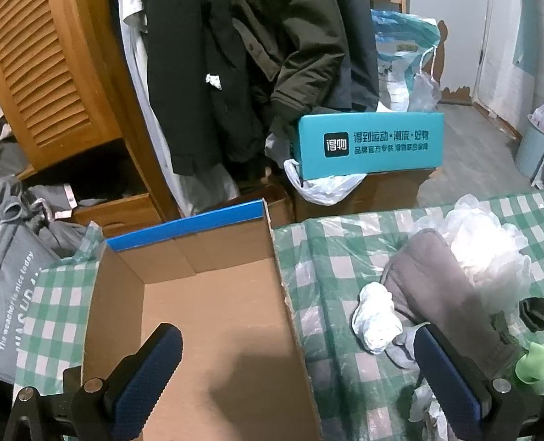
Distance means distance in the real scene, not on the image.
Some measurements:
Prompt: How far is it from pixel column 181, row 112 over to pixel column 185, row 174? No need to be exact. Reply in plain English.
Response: 14 cm or so.

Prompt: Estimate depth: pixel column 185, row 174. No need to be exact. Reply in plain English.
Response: 61 cm, roughly.

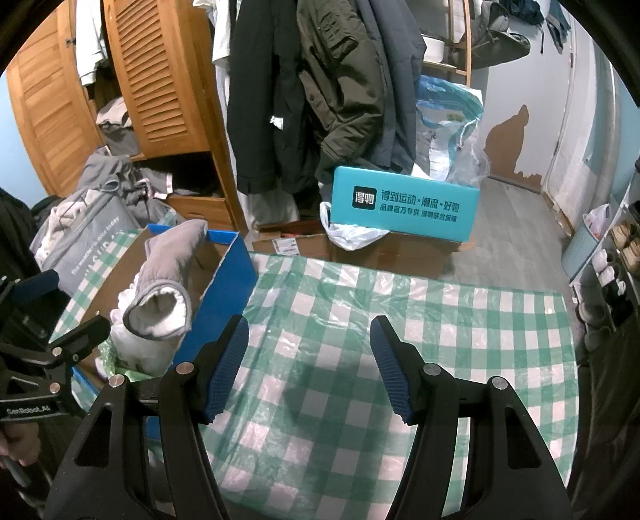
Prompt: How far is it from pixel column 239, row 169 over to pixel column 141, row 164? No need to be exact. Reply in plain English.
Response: 69 cm or so.

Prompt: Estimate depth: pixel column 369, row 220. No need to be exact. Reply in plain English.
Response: 55 cm, roughly.

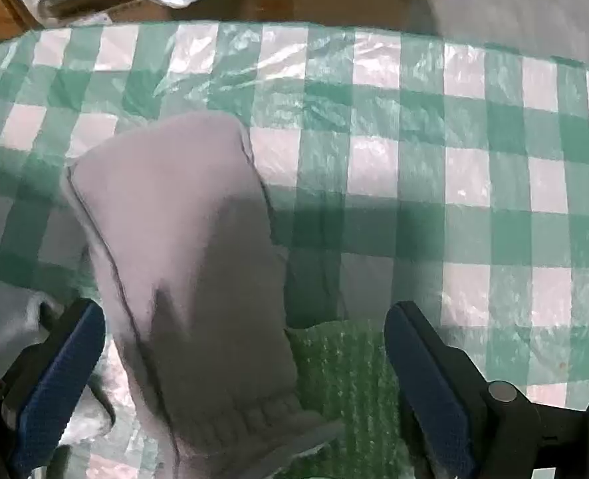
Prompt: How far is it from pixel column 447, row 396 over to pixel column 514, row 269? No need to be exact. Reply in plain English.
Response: 17 cm or so.

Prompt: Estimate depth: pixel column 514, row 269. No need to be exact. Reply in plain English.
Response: 22 cm, roughly.

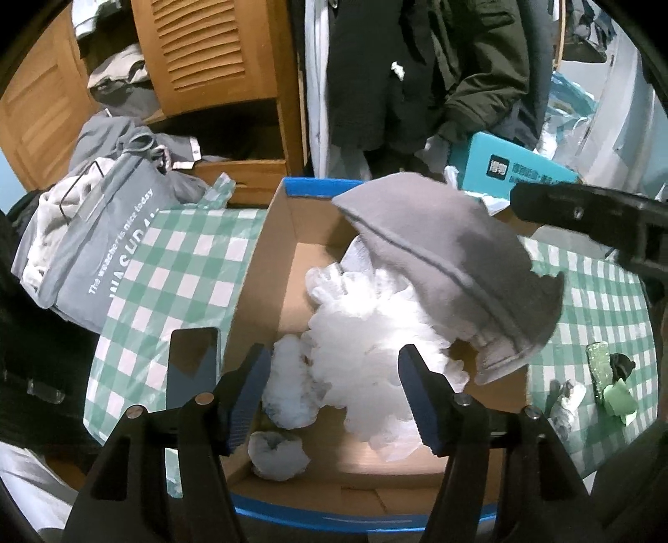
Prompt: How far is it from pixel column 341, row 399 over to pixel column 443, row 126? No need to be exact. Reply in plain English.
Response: 55 cm or so.

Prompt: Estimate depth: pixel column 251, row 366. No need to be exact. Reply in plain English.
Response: 9 cm, roughly.

